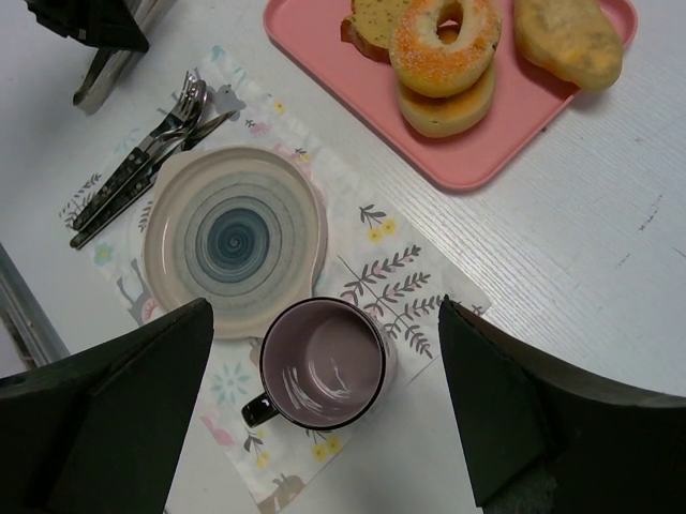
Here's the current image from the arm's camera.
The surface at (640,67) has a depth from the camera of 34.8 cm.
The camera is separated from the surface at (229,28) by 46.7 cm.
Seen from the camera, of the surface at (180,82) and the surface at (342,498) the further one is the surface at (180,82).
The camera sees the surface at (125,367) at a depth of 8.5 cm.
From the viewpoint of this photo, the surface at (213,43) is 46.9 cm away.
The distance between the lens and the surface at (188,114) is 44.9 cm.
